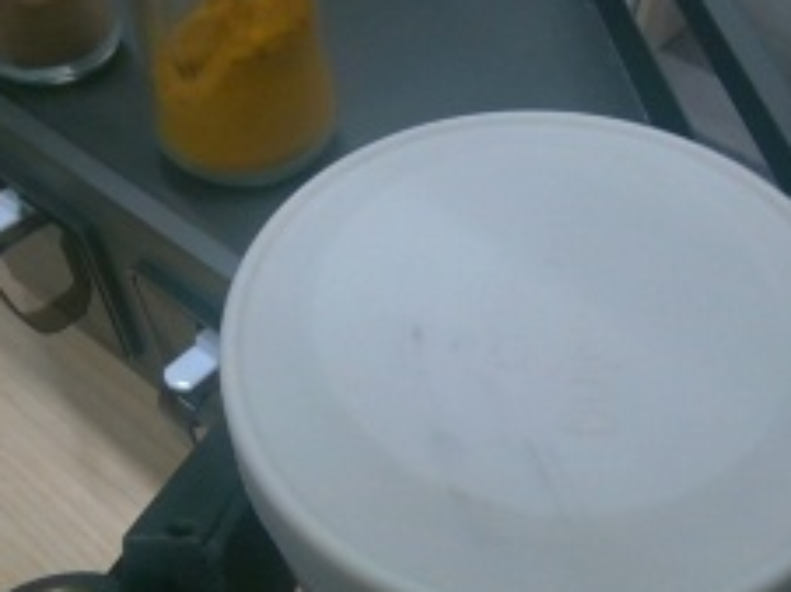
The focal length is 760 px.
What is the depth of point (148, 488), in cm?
32.3
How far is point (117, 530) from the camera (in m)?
0.312
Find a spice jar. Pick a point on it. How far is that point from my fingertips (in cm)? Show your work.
Where the fingertips would meet: at (503, 447), depth: about 11.2 cm
Spice jar: at (229, 33), depth: about 21.5 cm
Ahead = object depth - fingertip depth = 21.5 - 11.2 = 10.3 cm
Right of the fingertips: about -7.0 cm
Down from the fingertips: about -11.2 cm
Total distance = sqrt(ahead^2 + right^2 + down^2) = sqrt(10.3^2 + (-7.0)^2 + (-11.2)^2) = 16.7 cm
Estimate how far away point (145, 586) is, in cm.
6.8
